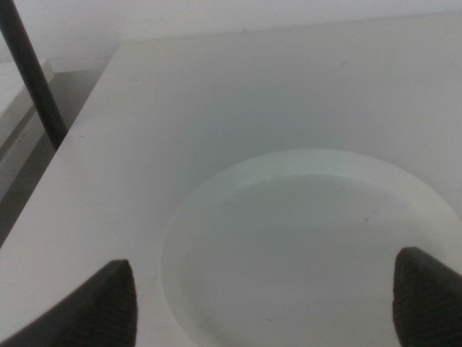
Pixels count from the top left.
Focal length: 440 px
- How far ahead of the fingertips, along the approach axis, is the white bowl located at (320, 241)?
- Around 150 mm
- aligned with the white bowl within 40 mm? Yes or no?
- No
